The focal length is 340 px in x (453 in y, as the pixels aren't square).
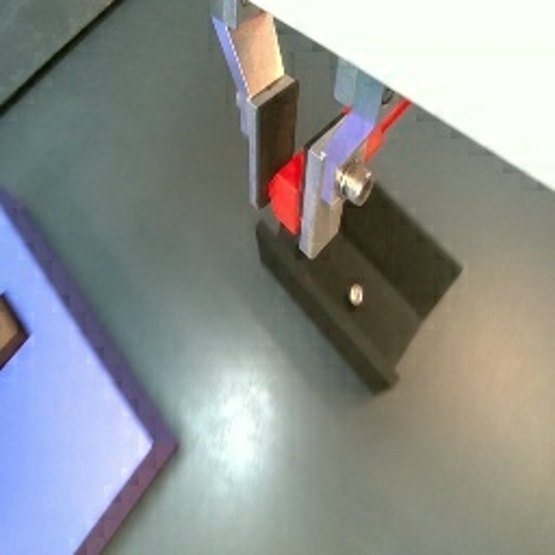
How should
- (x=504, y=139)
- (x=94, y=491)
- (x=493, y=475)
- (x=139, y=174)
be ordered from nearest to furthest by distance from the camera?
(x=504, y=139) → (x=94, y=491) → (x=493, y=475) → (x=139, y=174)

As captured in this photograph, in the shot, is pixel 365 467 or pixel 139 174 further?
pixel 139 174

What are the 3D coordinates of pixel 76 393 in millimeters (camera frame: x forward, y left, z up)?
(208, 120, -53)

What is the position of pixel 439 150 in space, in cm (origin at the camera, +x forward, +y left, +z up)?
(30.2, -15.0, 8.7)

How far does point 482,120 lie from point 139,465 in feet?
0.679

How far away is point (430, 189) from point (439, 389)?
0.127 meters

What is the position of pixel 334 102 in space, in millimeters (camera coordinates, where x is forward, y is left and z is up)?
(320, -61, 126)

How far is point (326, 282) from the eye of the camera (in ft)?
0.880

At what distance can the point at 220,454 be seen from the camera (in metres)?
0.246

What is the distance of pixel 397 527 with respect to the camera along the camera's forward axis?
22.9 centimetres

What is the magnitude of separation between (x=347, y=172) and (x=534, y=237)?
0.254m

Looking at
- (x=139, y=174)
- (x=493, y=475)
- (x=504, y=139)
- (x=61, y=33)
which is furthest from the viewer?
(x=61, y=33)

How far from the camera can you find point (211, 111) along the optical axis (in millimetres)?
324

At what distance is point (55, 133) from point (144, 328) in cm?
18.1

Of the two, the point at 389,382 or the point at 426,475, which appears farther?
the point at 426,475

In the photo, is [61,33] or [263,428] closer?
[263,428]

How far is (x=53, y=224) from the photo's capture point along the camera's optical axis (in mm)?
301

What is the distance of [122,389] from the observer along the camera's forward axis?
21.7 cm

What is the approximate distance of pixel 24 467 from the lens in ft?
0.652

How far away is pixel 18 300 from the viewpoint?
22.6cm

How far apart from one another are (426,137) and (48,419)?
33.5cm

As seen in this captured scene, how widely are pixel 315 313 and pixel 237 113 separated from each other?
0.169 metres

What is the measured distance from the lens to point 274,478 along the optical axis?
0.241 metres
